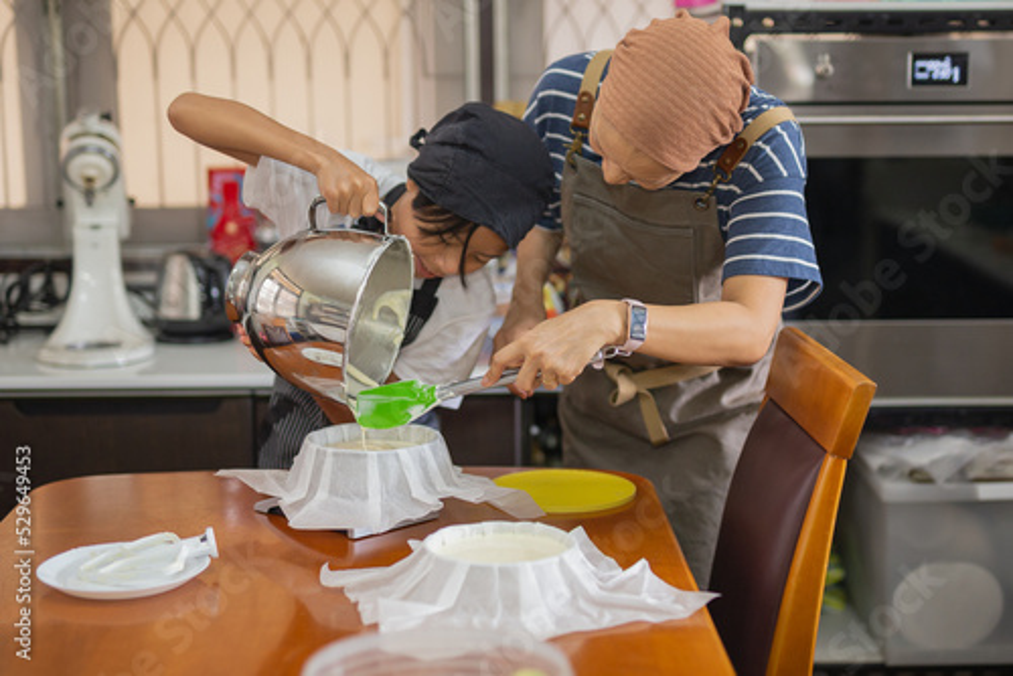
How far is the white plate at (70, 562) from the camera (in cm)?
98.7
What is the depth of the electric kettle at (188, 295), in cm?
233.8
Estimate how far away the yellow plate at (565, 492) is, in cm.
133.9
